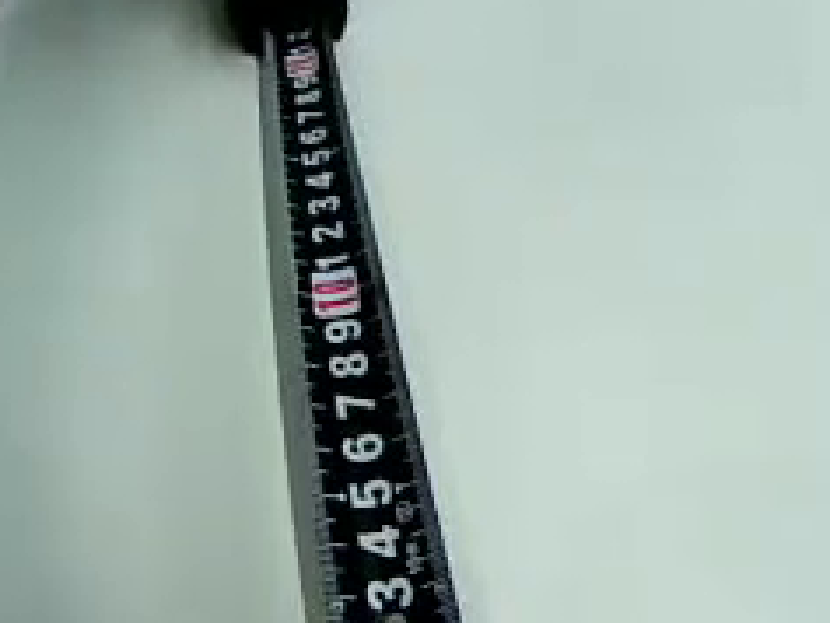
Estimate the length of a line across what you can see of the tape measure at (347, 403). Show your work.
True span ~ 2.2 cm
Opposite edges: (297, 414), (403, 391)
Span in pixels = sqrt((403 - 297)**2 + (414 - 391)**2) = 108 px
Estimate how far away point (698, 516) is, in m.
0.144
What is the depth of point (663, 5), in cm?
25.8
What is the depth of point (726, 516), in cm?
14.3
